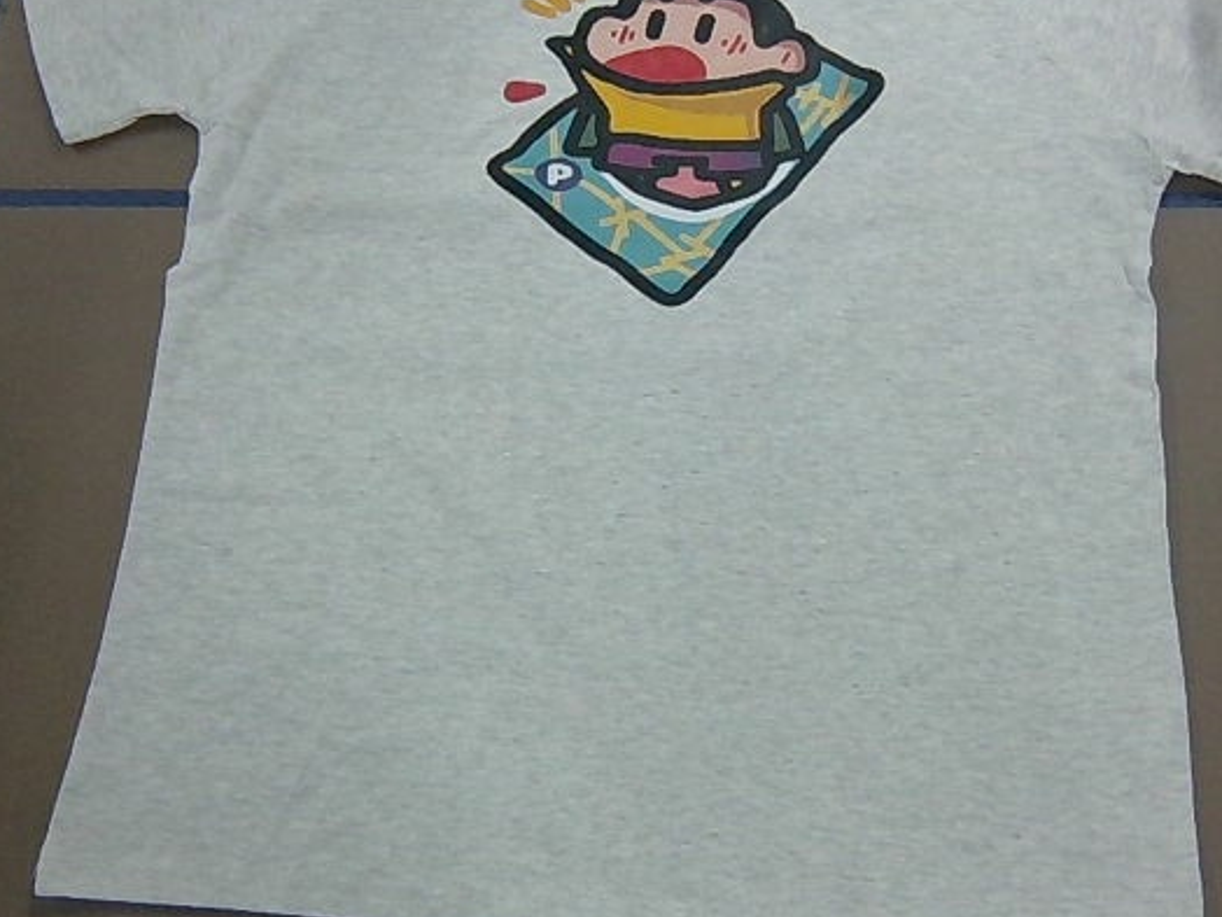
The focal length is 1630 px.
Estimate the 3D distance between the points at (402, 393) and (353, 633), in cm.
12.9
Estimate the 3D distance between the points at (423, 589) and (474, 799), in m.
0.11
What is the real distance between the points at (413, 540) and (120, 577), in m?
0.15
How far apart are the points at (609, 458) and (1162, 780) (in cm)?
31.7
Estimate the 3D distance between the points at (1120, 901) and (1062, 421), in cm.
24.1
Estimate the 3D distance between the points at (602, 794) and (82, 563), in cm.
28.8
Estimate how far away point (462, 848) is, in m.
0.77
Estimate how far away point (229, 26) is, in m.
0.93
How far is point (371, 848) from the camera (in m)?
0.77
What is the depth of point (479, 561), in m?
0.82
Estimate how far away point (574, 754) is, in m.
0.79
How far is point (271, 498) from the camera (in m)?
0.83
